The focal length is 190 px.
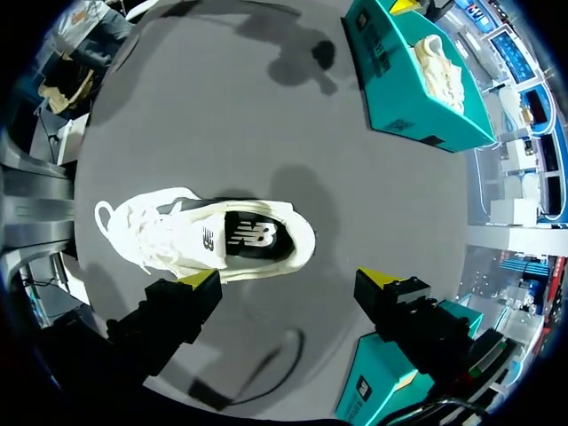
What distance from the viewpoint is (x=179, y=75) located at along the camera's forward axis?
24.5cm

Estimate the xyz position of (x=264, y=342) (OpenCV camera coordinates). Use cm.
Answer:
(-4.0, 23.5, 25.8)

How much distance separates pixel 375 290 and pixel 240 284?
226 millimetres

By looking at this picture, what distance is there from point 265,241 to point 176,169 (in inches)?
6.87

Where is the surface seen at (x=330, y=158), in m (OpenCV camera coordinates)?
(0.066, -0.072, 0.283)

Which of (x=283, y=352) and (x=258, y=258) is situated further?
(x=283, y=352)

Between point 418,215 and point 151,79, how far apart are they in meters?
0.60

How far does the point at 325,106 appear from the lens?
284mm

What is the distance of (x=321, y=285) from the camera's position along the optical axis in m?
0.28

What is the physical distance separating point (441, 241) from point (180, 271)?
48.9 centimetres

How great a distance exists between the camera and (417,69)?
0.16m

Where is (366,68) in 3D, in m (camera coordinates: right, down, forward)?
(0.153, -0.263, 0.271)

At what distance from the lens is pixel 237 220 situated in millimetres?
220

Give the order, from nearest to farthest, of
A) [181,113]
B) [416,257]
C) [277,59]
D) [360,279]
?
[360,279], [181,113], [277,59], [416,257]

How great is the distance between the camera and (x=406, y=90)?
0.19 metres

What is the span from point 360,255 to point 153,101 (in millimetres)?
455

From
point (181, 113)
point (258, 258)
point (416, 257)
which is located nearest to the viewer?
point (258, 258)

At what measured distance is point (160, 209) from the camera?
0.18 meters

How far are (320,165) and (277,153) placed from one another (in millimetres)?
68

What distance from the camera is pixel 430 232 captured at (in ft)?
1.03

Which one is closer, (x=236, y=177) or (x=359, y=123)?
(x=236, y=177)

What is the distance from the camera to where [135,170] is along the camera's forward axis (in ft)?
0.76
